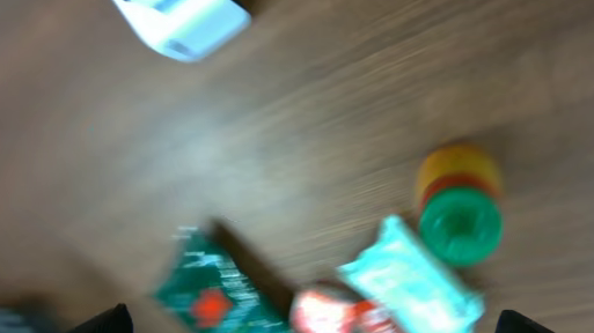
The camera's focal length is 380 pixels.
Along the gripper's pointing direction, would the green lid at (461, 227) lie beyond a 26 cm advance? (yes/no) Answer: no
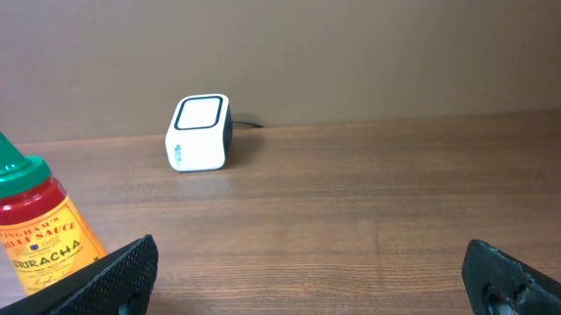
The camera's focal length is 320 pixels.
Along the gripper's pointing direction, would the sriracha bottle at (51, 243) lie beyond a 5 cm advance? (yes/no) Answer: yes
